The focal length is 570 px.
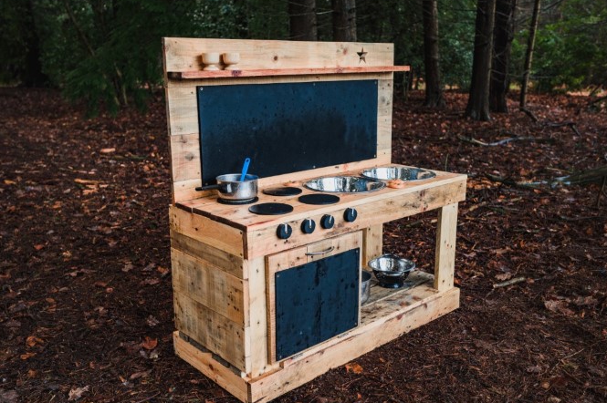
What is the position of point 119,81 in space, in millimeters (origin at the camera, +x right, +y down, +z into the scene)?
(-4341, -2825, 13311)

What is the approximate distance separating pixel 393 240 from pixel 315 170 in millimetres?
2086

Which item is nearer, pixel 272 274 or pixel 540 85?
pixel 272 274

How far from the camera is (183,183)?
11.6ft

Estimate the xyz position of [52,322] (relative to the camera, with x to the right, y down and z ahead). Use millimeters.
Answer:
(-1899, 915, 4263)

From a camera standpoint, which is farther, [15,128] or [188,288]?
[15,128]

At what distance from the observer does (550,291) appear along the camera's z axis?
4782 mm

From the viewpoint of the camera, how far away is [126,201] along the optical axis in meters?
7.22

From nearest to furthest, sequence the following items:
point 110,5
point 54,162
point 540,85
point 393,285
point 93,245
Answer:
point 393,285, point 93,245, point 54,162, point 110,5, point 540,85

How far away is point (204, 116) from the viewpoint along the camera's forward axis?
351 centimetres

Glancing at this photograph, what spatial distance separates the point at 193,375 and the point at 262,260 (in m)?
1.00

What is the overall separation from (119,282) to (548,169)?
20.6 feet

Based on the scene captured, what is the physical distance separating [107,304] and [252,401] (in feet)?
6.17

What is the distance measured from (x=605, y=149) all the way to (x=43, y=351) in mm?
9342

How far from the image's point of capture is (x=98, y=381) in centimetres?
353

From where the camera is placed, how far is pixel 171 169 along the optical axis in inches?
136

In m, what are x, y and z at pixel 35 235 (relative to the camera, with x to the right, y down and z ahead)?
(-2.83, 0.36, 5.94)

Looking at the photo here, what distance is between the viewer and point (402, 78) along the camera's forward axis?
49.1 feet

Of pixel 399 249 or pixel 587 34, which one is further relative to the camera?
pixel 587 34

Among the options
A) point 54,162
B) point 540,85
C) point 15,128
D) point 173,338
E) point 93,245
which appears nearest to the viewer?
point 173,338

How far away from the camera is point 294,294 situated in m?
3.39

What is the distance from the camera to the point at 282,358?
11.2 feet

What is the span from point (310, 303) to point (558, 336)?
192 cm
